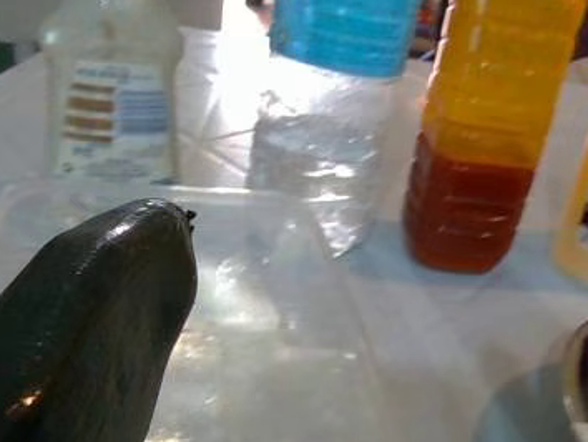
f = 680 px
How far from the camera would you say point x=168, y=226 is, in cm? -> 9.0cm
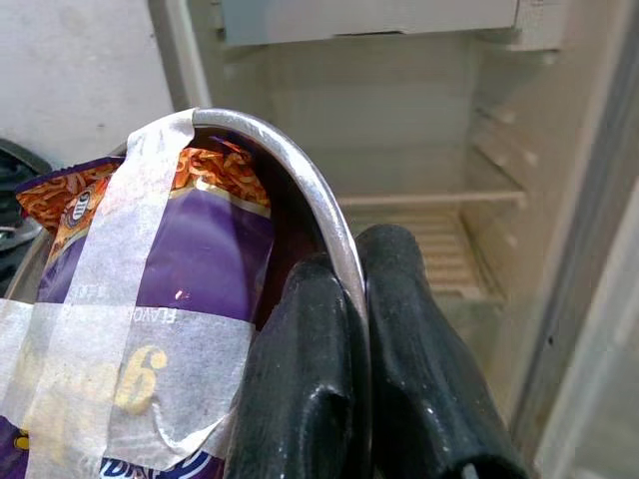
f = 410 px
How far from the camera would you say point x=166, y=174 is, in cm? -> 11.9cm
